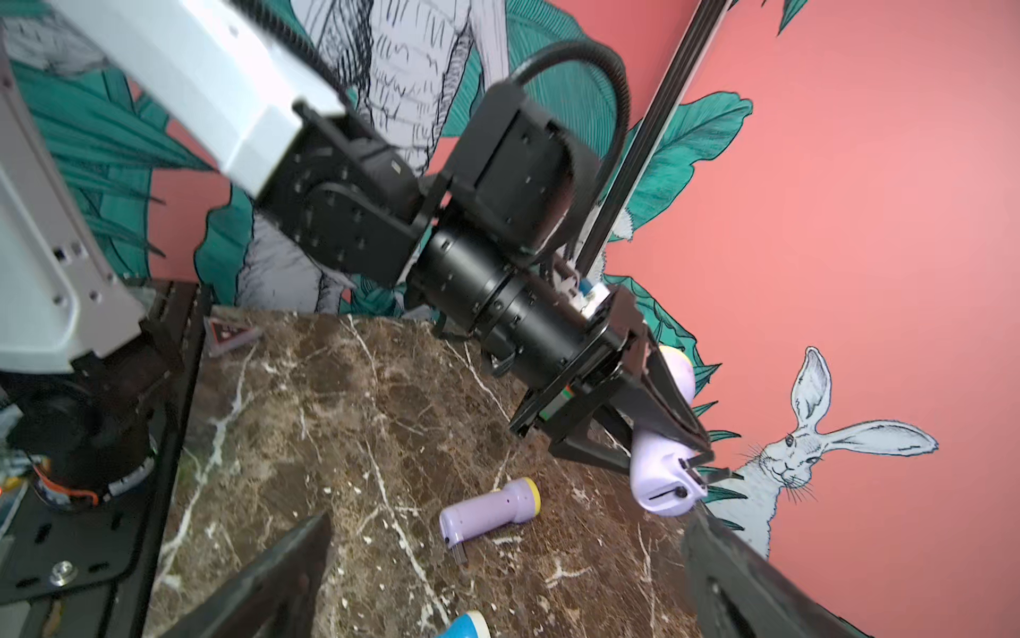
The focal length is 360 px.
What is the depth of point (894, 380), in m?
0.466
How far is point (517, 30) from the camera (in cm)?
54.5
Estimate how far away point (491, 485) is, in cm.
47.8
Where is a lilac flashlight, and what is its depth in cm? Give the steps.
Position in the image: (473, 517)
Edges: (445, 541), (534, 483)
Span in the image = √((534 − 445)² + (541 − 483)²) = 106 px
Physical span ≈ 12.2 cm
Depth = focal length × physical span ÷ span in the image = 360 × 12.2 ÷ 106 = 41.4 cm
